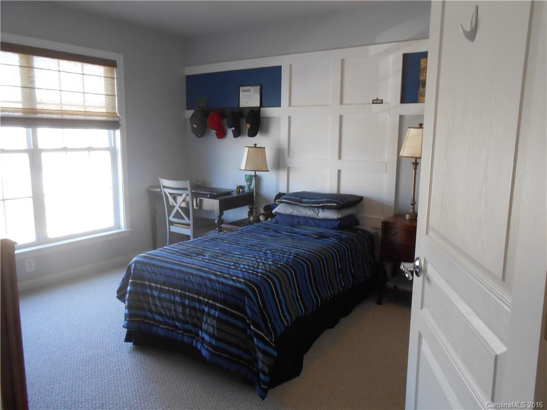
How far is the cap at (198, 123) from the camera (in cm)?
463.4
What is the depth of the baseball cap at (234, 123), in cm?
434.3
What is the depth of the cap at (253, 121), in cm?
410.9
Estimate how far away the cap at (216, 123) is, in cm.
447.8
